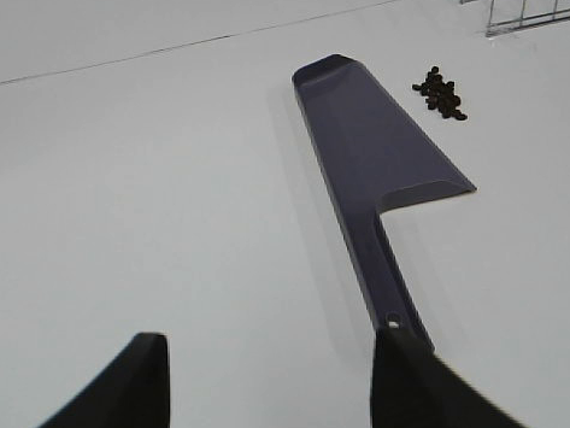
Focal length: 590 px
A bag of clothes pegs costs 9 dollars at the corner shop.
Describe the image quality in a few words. Slightly soft and low resolution
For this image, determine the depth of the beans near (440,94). 56.7 centimeters.
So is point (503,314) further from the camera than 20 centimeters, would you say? Yes.
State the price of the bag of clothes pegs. 9 dollars
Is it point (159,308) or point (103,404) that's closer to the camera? Point (103,404).
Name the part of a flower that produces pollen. The anther, part of the stamen
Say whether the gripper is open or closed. The gripper is open.
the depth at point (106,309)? 44.1 centimeters.
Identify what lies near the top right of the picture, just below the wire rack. It is a small pile of dark brown, bean-like pieces.
